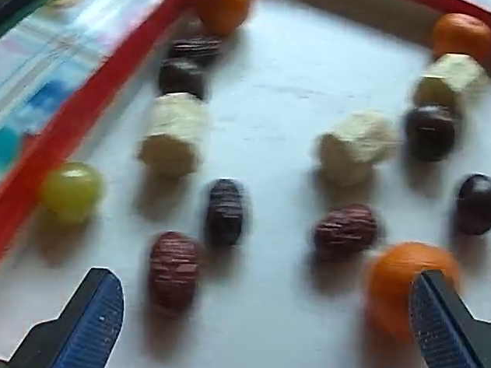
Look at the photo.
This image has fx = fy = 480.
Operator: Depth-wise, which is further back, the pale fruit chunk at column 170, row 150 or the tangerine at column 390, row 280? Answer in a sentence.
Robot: Given the pale fruit chunk at column 170, row 150 and the tangerine at column 390, row 280, the farther one from the lens is the pale fruit chunk.
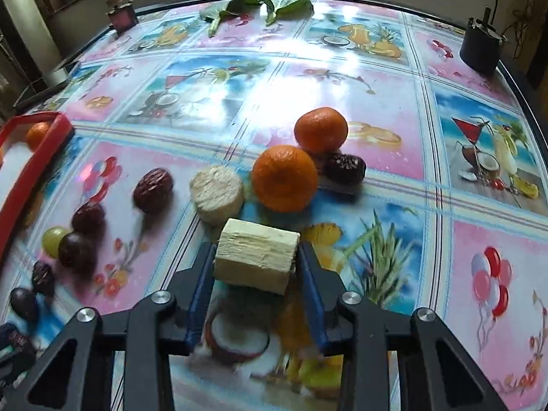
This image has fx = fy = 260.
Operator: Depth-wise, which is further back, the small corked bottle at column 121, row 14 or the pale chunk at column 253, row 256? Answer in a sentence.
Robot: Given the small corked bottle at column 121, row 14 and the pale chunk at column 253, row 256, the farther one from the lens is the small corked bottle.
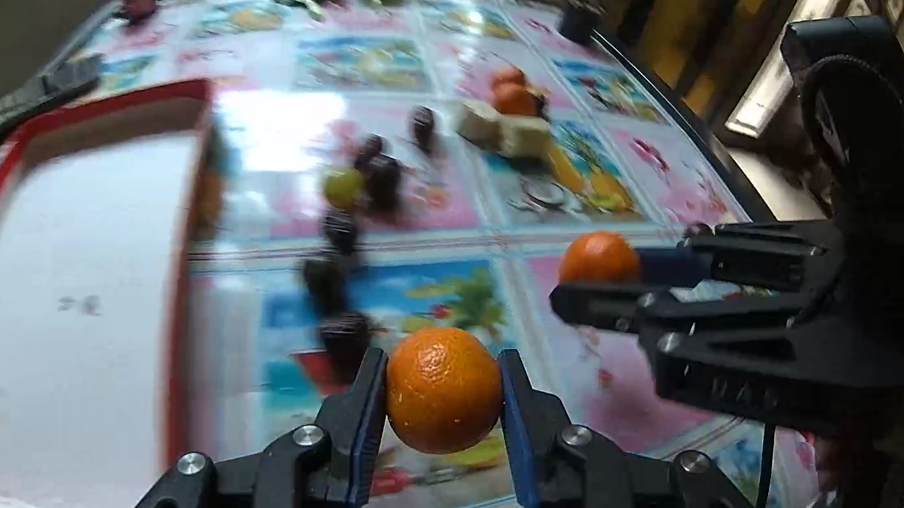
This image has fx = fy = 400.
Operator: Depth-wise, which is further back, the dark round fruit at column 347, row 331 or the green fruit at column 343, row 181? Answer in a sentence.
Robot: Given the dark round fruit at column 347, row 331 and the green fruit at column 343, row 181, the farther one from the lens is the green fruit.
